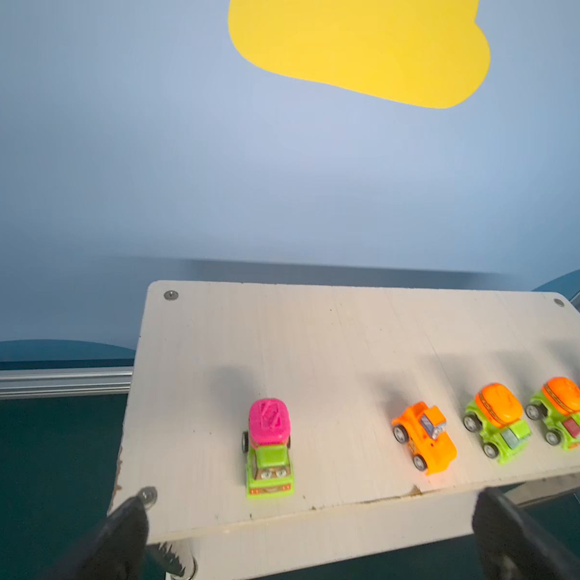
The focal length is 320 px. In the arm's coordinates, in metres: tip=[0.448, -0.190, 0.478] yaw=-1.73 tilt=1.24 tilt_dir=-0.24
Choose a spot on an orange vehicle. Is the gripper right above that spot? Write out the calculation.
Orange vehicle: pixel (420, 424)
Where the gripper would land: (257, 577)
Gap right in the picture ≈ 0.105 m
Gap up in the picture ≈ 0.081 m
Picture right, in the arm's axes = (cos(yaw), sin(yaw)) = (cos(-1.73), sin(-1.73)) = (-0.159, -0.987)
Picture up, in the arm's axes = (-sin(yaw), cos(yaw)) = (0.987, -0.159)
Move = gap right × picture right + gap up × picture up = 0.105 × (-0.159, -0.987) + 0.081 × (0.987, -0.159) = (0.063, -0.117) m
Target = tip + move = (0.448, -0.190) + (0.063, -0.117) = (0.511, -0.307) m
Distance to move = √(0.063² + (-0.117)²) = 0.133 m
Lined up (within 0.02 m)? 0.133 ≥ 0.02, so no
